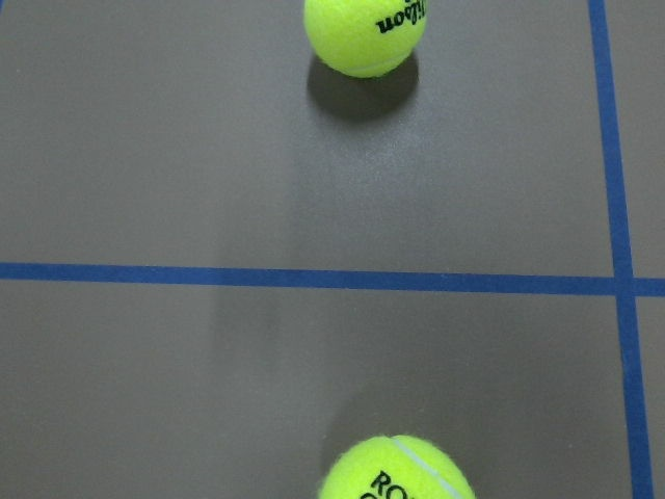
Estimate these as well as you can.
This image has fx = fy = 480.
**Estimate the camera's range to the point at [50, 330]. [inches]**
10.9 inches

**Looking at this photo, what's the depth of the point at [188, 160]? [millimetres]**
296 millimetres

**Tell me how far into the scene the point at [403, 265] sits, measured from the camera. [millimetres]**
272 millimetres

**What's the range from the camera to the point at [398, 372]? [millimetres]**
259 millimetres

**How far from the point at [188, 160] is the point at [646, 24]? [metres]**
0.296 metres

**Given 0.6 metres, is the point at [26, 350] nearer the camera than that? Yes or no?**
yes

